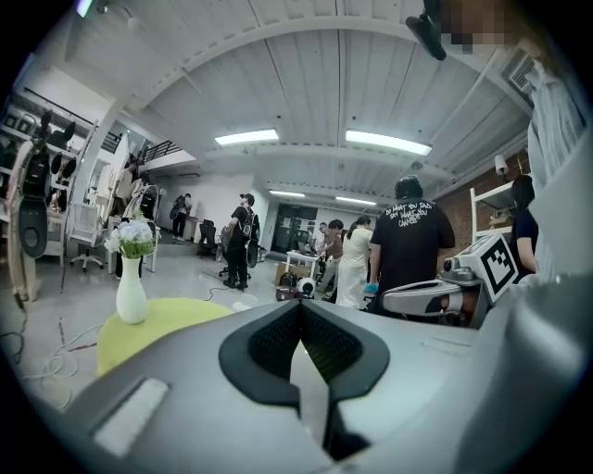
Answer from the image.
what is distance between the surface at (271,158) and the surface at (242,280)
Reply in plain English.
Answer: The surface at (242,280) lies at a distance from the surface at (271,158) of about 281.9 cm.
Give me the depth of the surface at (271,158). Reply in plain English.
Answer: The distance between the lens and the surface at (271,158) is 313.8 cm.
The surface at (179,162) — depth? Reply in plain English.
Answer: The distance between the lens and the surface at (179,162) is 316.4 cm.
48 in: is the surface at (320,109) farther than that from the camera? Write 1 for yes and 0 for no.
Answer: 1
